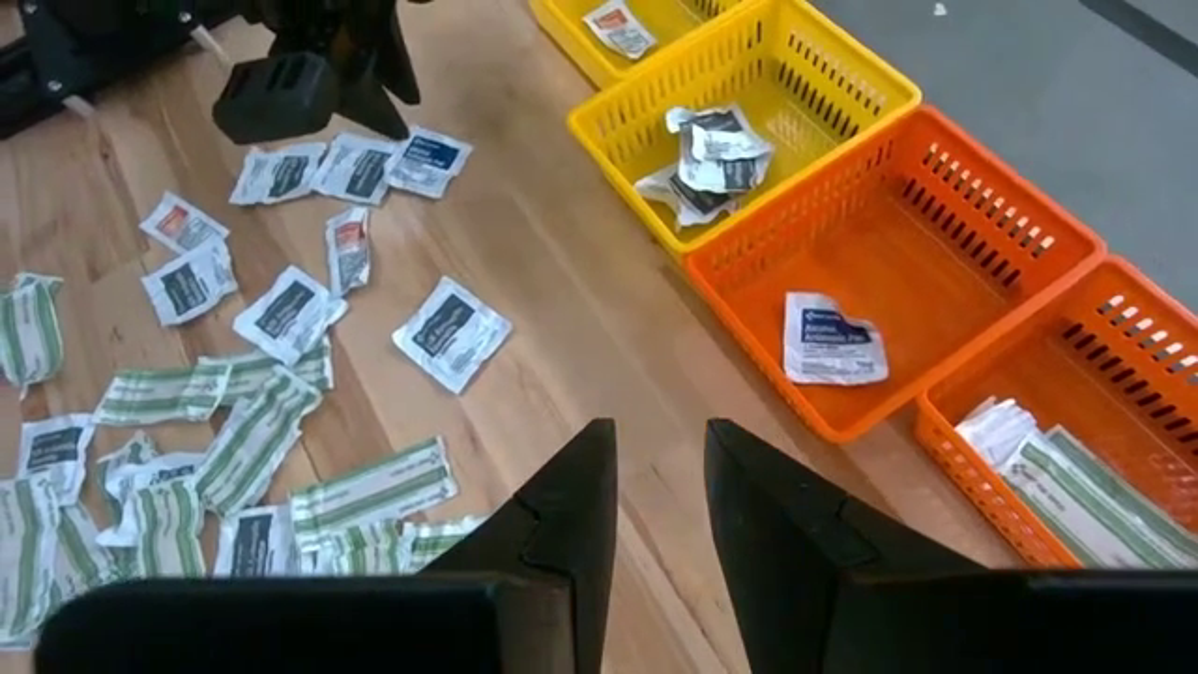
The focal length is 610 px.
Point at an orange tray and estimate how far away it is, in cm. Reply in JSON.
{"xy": [912, 233], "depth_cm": 33.6}
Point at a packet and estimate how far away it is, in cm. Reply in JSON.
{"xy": [455, 334], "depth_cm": 35.3}
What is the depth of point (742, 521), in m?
0.083
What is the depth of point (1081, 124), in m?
1.374
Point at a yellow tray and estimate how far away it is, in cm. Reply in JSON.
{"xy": [772, 58], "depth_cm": 37.8}
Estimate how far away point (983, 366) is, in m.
0.293
